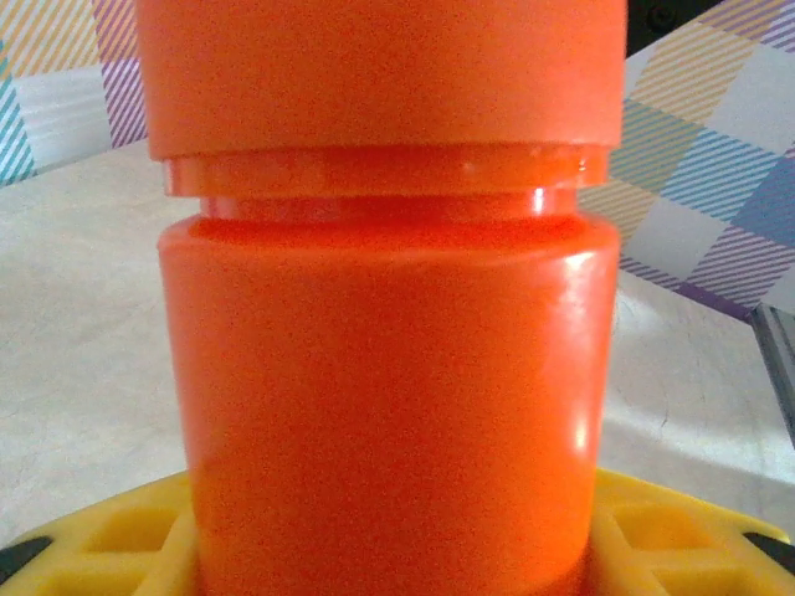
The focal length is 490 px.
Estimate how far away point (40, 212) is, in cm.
40.5
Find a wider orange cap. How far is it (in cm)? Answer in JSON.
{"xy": [246, 75], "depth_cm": 4.5}
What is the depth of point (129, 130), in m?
0.537
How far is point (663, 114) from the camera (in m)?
0.554
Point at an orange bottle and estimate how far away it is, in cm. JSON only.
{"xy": [390, 279], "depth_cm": 4.5}
